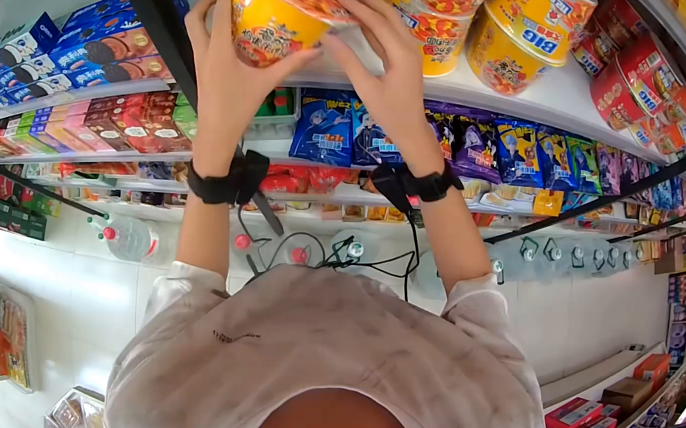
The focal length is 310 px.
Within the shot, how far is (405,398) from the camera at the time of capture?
0.211m

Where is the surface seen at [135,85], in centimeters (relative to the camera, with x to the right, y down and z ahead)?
(-30.7, -19.4, 35.0)

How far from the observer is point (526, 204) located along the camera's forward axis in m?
0.979

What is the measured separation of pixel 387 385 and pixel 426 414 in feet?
0.141

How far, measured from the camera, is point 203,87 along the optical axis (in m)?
0.257

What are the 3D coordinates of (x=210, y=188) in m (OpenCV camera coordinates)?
(-0.145, -0.027, 0.310)

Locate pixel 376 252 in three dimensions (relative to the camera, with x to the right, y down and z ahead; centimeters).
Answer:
(15.1, 17.2, 136.4)

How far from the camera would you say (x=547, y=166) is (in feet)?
2.155

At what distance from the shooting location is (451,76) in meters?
0.397

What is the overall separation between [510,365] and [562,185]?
0.623 metres

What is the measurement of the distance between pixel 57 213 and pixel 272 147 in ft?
6.839

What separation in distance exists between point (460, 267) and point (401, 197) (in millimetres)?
125

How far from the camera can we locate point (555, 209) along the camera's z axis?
999 millimetres

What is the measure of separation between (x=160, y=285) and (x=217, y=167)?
20.1cm

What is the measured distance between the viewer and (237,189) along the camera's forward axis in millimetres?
334

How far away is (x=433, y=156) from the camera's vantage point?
322 mm

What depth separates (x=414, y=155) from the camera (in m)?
0.319
